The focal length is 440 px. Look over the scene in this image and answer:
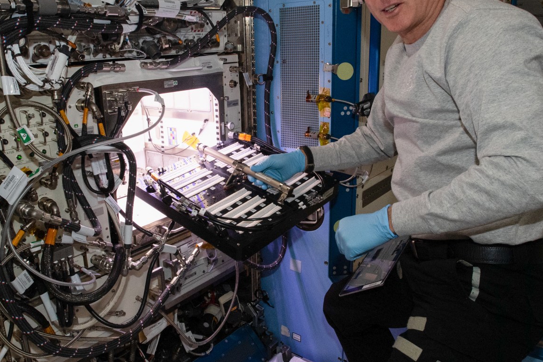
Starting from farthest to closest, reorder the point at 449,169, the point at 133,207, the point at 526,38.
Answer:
the point at 133,207
the point at 449,169
the point at 526,38

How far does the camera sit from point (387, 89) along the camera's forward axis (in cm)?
213

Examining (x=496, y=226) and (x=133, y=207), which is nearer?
(x=496, y=226)

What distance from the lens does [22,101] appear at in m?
2.05

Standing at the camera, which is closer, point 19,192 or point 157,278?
point 19,192

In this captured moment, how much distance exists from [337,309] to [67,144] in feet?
5.49

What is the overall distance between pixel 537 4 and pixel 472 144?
191 inches

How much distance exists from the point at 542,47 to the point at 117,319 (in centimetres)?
253

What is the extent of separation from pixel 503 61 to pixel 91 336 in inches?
94.9

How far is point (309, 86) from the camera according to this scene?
10.1 ft

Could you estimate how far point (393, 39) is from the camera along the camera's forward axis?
3412 millimetres

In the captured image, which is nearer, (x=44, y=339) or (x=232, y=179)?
(x=44, y=339)

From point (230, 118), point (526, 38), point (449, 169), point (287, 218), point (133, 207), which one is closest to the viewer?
point (526, 38)

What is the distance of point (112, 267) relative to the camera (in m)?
2.39

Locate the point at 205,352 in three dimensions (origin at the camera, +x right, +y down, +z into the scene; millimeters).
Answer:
(-512, 1306, 3289)

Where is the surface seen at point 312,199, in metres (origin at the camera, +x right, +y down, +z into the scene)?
(0.22, 0.10, 2.52)

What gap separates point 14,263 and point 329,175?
6.15 ft

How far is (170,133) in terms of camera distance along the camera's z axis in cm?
336

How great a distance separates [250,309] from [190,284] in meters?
0.73

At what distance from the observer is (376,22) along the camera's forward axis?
3.11 m

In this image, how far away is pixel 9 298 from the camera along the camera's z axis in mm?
1983

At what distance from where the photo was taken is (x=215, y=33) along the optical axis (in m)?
2.92

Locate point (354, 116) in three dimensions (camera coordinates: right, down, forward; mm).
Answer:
(578, -456, 3185)
